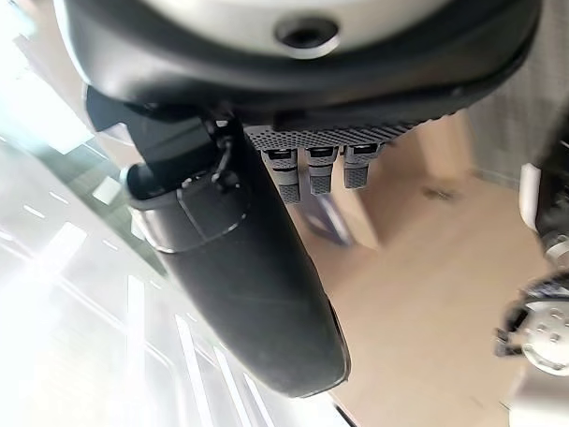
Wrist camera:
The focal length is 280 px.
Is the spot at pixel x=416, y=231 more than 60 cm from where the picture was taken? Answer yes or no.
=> yes
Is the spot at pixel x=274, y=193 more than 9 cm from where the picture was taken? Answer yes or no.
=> no
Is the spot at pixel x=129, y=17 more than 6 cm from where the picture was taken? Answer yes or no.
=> no
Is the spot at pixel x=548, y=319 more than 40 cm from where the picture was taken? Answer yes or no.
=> no
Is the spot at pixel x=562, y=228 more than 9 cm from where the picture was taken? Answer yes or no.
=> yes
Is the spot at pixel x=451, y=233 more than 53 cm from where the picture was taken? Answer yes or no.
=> yes
